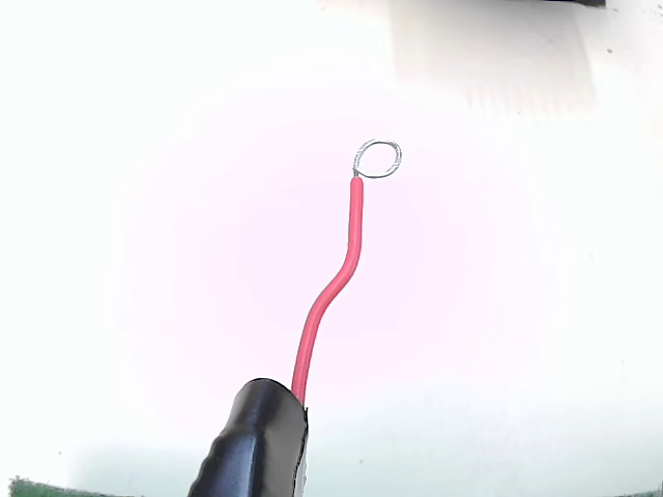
### does the spot at pixel (x=637, y=19) exceed 21 cm in distance from the camera
yes

### does the spot at pixel (x=296, y=316) exceed 50 cm in distance from the camera
no

### does the spot at pixel (x=111, y=350) exceed 40 cm in distance from the camera
no

### does the spot at pixel (x=219, y=108) exceed 10 cm in distance from the camera
yes

### does the spot at pixel (x=196, y=60) exceed 20 cm in distance from the camera
yes

### does the spot at pixel (x=385, y=291) exceed 40 cm in distance from the camera
no

